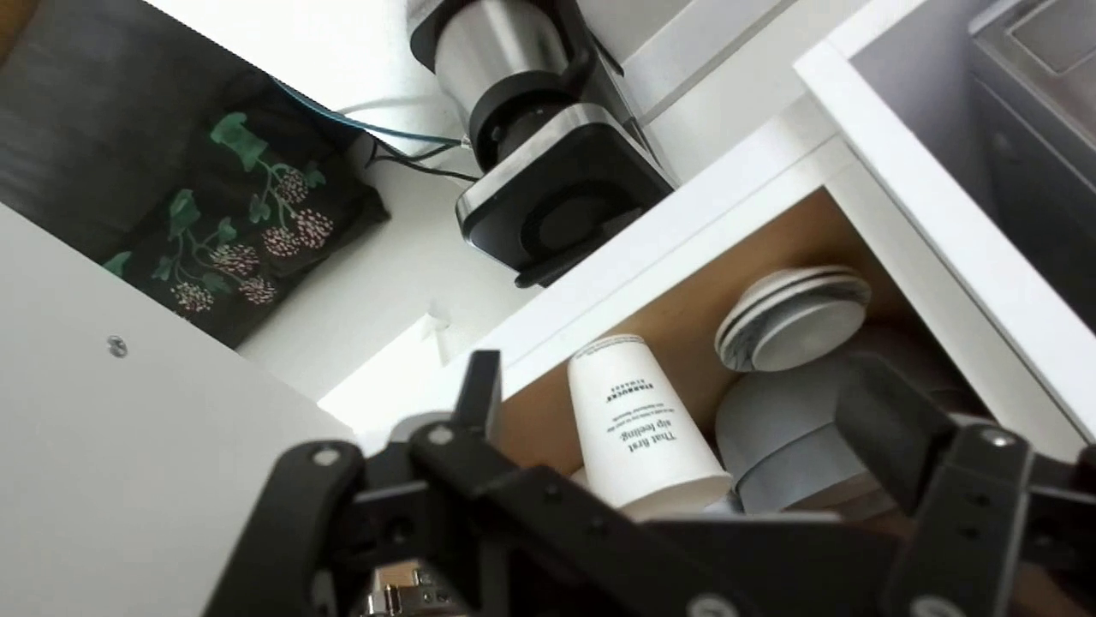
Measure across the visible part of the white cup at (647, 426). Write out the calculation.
Real size ≈ 6.4 cm
Edge pixels: (584, 467), (683, 403)
Size in the image = √((683 - 584)² + (467 - 403)²) = 118 px
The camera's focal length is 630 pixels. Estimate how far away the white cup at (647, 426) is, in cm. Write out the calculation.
Distance from the camera = focal length × real size / size in the image = 630 × 6.4 / 118 = 34.2 cm
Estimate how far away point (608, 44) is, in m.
0.858
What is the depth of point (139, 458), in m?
0.262
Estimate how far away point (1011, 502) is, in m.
0.091
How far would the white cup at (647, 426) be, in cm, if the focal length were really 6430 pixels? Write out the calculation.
Distance from the camera = focal length × real size / size in the image = 6430 × 6.4 / 118 = 348.7 cm
